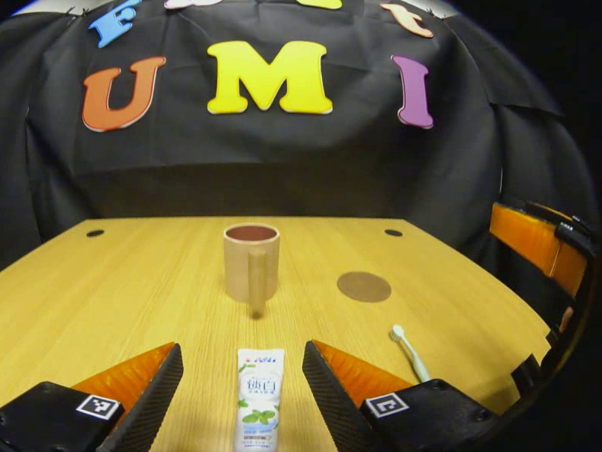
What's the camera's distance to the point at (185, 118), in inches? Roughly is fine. 22 in
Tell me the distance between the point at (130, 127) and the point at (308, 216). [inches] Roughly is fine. 24 in
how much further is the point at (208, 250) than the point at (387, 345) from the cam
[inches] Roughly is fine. 8 in
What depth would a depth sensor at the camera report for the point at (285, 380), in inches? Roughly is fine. 7 in
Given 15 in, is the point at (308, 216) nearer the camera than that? no
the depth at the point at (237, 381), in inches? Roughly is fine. 7 in
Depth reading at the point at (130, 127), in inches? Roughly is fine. 21 in
